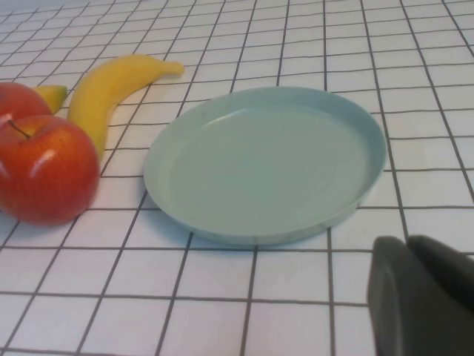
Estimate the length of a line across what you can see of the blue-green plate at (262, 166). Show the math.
Physical span ≈ 18.6 cm
Opposite edges: (144, 177), (385, 155)
Span in pixels = √((385 − 144)² + (177 − 155)²) = 242 px
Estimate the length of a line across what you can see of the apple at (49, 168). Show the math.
Physical span ≈ 8.0 cm
Opposite edges: (49, 115), (49, 224)
Span in pixels = 224 − 115 = 109 px
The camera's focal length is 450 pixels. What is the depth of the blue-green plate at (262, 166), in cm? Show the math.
Depth = focal length × physical span ÷ span in pixels = 450 × 18.6 ÷ 242 = 34.6 cm
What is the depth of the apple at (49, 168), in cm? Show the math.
Depth = focal length × physical span ÷ span in pixels = 450 × 8.0 ÷ 109 = 33.0 cm
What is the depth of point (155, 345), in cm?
26.0
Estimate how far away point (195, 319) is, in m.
0.270
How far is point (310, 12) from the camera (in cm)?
61.1
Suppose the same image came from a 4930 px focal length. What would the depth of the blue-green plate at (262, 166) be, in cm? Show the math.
Depth = focal length × physical span ÷ span in pixels = 4930 × 18.6 ÷ 242 = 378.9 cm
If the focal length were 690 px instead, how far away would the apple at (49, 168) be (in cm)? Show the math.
Depth = focal length × physical span ÷ span in pixels = 690 × 8.0 ÷ 109 = 50.6 cm
